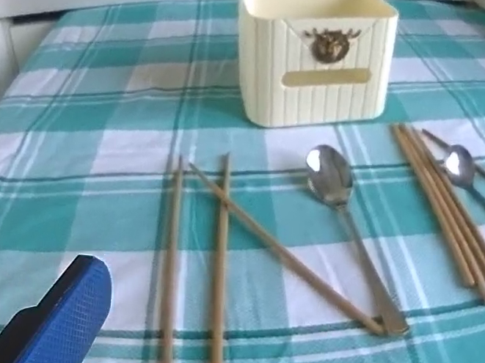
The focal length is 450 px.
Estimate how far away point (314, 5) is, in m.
0.537
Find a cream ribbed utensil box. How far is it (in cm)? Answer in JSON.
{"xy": [313, 47], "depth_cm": 44.0}
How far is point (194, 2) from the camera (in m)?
0.808
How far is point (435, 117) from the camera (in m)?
0.522
